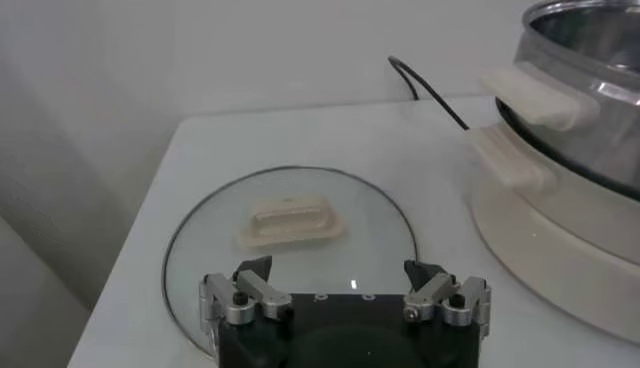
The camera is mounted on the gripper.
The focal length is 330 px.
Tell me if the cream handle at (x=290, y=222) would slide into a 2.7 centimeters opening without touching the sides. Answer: no
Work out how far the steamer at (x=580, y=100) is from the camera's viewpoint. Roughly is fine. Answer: 22 centimeters
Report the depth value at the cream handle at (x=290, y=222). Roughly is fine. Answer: 34 centimeters
